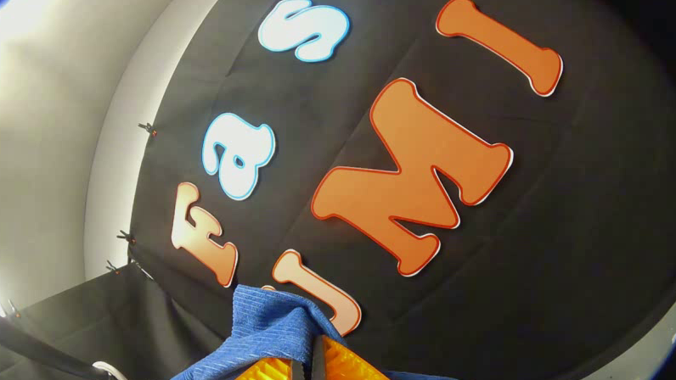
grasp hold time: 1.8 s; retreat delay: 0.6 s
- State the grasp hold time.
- The grasp hold time is 1.8 s.
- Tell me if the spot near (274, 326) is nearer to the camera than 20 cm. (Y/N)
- Y
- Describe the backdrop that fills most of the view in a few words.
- Black sheet with large cutout letters
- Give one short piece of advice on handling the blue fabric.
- Grip the fabric firmly but gently, and keep its loose folds from snagging.
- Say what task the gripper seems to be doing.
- Holding or moving a cloth
